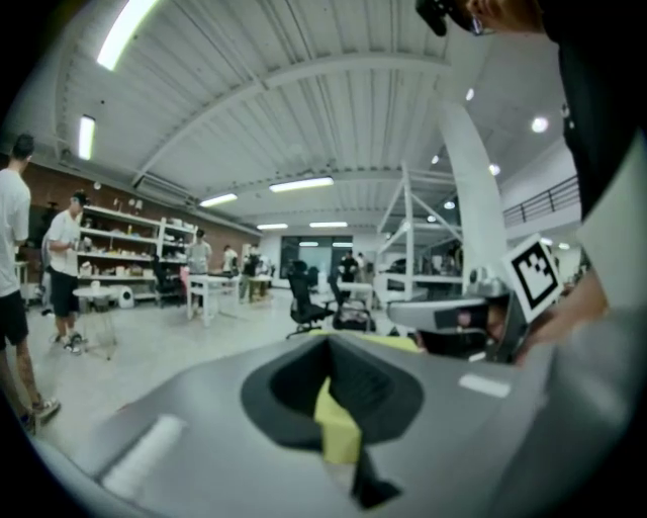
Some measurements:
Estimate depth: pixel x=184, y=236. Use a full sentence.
Seen from the camera, pixel x=184, y=236 lies at a depth of 3.18 m.
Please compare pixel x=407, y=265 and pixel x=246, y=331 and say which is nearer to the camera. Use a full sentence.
From the camera's viewpoint, the closer of pixel x=407, y=265 and pixel x=246, y=331 is pixel x=407, y=265.
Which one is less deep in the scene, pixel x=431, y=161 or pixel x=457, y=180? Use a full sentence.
Between pixel x=431, y=161 and pixel x=457, y=180, the one closer to the camera is pixel x=457, y=180.
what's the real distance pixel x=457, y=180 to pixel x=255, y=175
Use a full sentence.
Pixel x=457, y=180 and pixel x=255, y=175 sit about 3.33 m from each other.
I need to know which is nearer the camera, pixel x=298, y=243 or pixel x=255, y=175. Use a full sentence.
In this photo, of pixel x=298, y=243 and pixel x=255, y=175, the one closer to the camera is pixel x=255, y=175.
